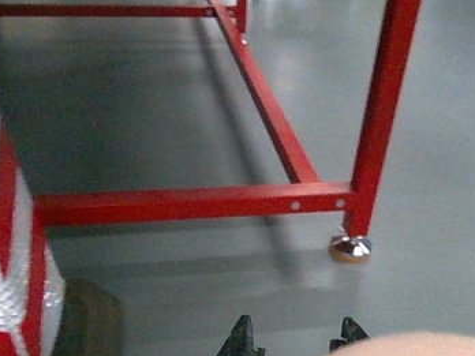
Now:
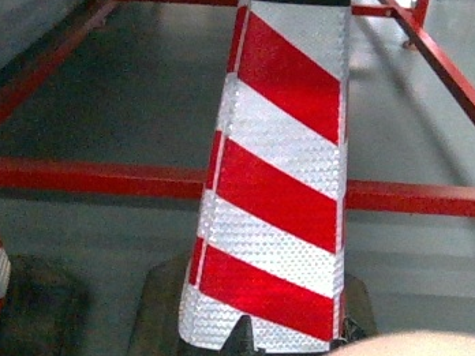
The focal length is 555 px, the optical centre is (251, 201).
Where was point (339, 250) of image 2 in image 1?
[0, 280]
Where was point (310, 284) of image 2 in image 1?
out of view
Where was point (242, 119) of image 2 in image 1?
out of view
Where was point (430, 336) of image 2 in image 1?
on the gripper
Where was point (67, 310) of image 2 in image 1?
out of view
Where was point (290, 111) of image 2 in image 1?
out of view
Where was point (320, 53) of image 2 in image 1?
out of view
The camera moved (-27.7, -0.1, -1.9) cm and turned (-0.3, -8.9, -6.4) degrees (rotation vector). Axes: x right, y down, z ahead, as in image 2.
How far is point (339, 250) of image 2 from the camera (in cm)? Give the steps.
Match in image 1: (0, 280)
Lens distortion: small
Without the rotation = (0, 280) rotated by (0.3, 8.9, 6.4) degrees = (91, 251)
Shift in x = 91 - 339 = -248 px
Pixels from centre = 91 - 251 = -160 px
Depth = (focal length * move right - pixels from centre * move ahead) / shift = (555 * (-27.7) - (-160) * (-1.9)) / (-248) = (-15373.5 - 304) / (-248) = -15677.5 / (-248) = 63.2 cm
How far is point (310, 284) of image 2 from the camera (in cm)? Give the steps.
Match in image 1: out of view, so can't triangulate
Depth by eye ≈ 64.2 cm
